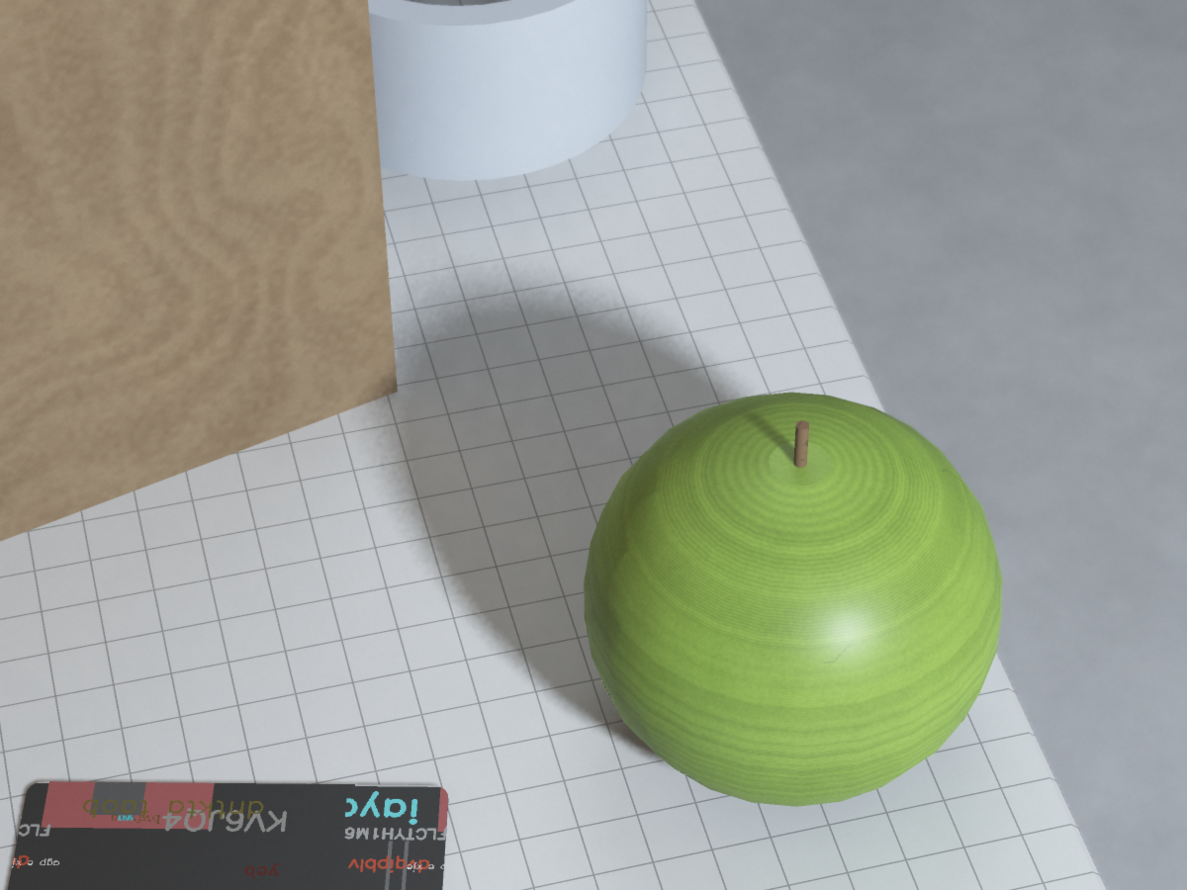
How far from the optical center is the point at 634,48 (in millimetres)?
745

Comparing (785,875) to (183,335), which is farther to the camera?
(183,335)

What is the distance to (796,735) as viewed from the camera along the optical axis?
555 mm

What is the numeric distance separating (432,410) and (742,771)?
0.494ft

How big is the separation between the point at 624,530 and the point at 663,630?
2.3 cm

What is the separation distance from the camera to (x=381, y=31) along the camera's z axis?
0.710m

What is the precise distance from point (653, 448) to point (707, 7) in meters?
1.393

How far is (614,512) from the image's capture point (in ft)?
1.893

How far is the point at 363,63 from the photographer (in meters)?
0.616

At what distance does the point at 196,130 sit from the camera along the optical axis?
60.5 centimetres

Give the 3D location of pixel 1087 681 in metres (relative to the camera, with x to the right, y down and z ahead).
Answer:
(0.256, 0.123, 1.538)

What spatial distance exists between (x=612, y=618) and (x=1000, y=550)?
1057 millimetres

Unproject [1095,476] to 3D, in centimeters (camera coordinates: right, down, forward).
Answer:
(27.8, 1.7, 164.2)

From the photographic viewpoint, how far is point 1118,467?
1.647 m

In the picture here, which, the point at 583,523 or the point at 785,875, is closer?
the point at 785,875

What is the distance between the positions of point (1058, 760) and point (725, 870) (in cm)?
93.9

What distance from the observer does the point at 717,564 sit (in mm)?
553

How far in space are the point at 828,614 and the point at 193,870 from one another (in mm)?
140

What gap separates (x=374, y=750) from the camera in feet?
2.005

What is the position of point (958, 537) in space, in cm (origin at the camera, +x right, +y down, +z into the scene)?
(7.0, 1.8, 56.4)
